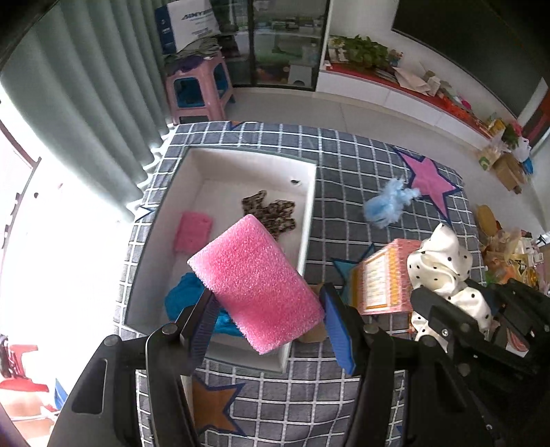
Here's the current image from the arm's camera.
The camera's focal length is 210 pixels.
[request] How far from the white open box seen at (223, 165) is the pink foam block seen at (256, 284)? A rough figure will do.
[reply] about 278 mm
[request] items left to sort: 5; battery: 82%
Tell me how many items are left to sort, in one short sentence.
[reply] There are 5 items left to sort.
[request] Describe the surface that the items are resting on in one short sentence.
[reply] The items are on a table with a dark checked covering decorated with stars.
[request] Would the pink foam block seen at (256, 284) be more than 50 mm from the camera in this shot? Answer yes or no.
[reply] yes
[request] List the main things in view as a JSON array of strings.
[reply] ["black gripper arms", "fuzzy pink item", "white bin", "pink square item", "brown patterned crumpled item", "blue cloth", "light blue crumpled item", "orange-red box", "white spotted fabric", "pink stool", "grey curtain", "green plant"]
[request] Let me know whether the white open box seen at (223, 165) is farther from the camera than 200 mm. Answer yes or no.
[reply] yes
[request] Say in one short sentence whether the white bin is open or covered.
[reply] The white bin is open at the top.
